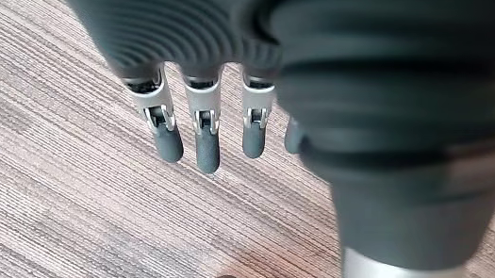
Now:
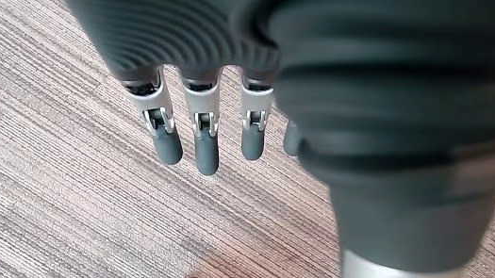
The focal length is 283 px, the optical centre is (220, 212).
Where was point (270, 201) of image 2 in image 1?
[294, 198]
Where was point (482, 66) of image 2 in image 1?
on the gripper
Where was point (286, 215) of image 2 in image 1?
[310, 211]
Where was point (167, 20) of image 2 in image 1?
on the gripper
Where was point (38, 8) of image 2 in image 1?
[58, 16]
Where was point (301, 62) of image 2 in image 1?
on the gripper
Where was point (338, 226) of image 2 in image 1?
on the gripper
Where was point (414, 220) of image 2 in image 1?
on the gripper
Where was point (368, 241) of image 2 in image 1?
on the gripper
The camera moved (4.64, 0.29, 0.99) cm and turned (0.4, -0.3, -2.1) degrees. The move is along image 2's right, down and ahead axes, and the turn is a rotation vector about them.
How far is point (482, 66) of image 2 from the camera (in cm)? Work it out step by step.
Match in image 1: it moves with the camera, so can't triangulate
Depth by eye ≈ 4.3 cm
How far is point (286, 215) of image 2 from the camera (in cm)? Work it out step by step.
Match in image 1: (310, 211)
Lens distortion: small
With the camera's turn undone = (310, 211) rotated by (-0.4, 0.3, 2.1) degrees = (312, 216)
Shift in x = 312 − 286 = 26 px
Pixels from centre = 312 − 220 = 92 px
Depth = (focal length × move right − pixels from centre × move ahead) / shift = (283 × 4.64 − 92 × 0.99) / 26 = (1313.12 − 91.08) / 26 = 1222.04 / 26 = 47.0 cm
